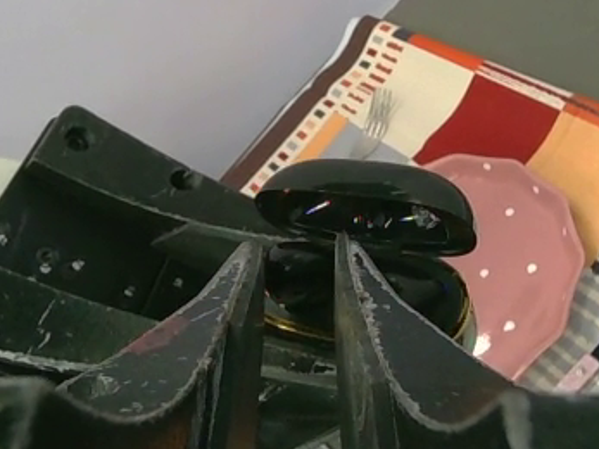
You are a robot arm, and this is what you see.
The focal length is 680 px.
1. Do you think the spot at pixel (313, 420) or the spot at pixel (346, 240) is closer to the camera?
the spot at pixel (346, 240)
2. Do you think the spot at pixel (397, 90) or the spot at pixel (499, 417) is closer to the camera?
the spot at pixel (499, 417)
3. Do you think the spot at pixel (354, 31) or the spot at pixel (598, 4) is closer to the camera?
the spot at pixel (598, 4)
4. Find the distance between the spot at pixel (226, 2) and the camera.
about 650 millimeters
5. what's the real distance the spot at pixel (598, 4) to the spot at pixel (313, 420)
about 515 millimeters
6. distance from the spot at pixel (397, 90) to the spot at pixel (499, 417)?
about 615 millimeters
